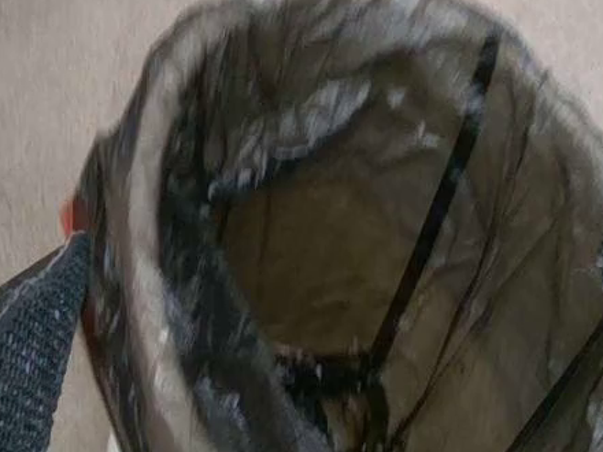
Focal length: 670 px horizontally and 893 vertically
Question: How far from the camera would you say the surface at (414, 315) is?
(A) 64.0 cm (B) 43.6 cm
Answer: (B) 43.6 cm

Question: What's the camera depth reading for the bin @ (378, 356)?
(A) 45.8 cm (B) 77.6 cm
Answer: (A) 45.8 cm

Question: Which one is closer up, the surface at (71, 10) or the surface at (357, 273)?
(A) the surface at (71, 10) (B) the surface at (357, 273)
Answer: (B) the surface at (357, 273)

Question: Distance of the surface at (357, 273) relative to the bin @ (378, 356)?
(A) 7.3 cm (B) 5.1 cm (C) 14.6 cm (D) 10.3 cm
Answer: (B) 5.1 cm

